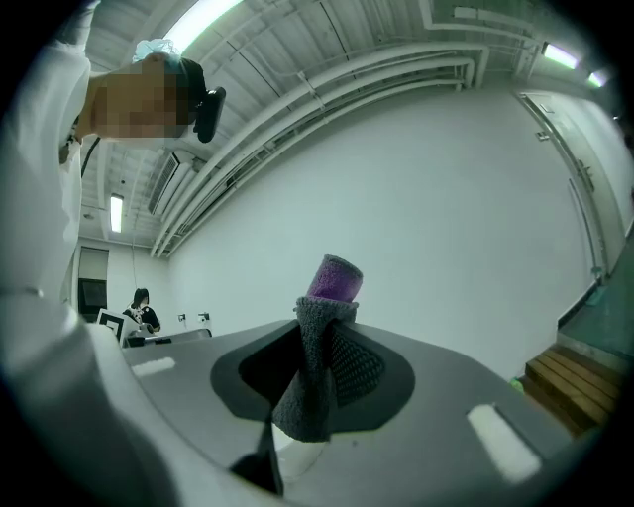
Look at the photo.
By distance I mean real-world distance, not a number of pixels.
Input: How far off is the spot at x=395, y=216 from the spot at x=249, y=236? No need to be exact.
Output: 5 feet
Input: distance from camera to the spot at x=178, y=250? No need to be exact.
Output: 9 feet
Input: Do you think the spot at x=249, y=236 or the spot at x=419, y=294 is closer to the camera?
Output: the spot at x=419, y=294
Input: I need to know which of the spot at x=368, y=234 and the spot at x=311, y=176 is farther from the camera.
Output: the spot at x=311, y=176
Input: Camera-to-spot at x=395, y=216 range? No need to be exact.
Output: 3 feet
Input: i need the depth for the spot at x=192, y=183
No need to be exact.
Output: 5 feet
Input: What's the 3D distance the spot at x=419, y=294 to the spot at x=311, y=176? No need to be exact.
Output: 4 feet
